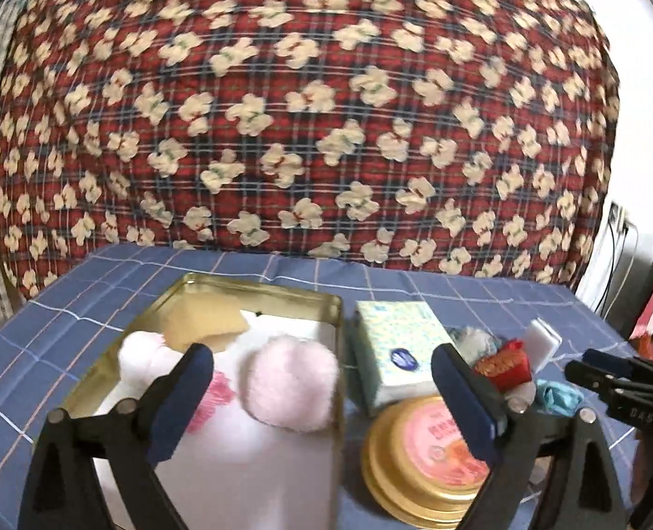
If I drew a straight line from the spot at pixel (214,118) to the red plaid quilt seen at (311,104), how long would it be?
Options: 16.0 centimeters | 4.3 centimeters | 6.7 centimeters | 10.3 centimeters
16.0 centimeters
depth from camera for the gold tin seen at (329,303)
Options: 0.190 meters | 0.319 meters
0.319 meters
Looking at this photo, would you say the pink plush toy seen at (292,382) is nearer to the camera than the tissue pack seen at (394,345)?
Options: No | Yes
Yes
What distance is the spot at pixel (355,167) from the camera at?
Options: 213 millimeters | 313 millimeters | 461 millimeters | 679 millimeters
461 millimeters
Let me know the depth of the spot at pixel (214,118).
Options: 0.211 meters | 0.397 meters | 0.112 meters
0.397 meters
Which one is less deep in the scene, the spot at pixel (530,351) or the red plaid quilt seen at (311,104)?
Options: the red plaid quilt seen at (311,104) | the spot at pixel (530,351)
the spot at pixel (530,351)
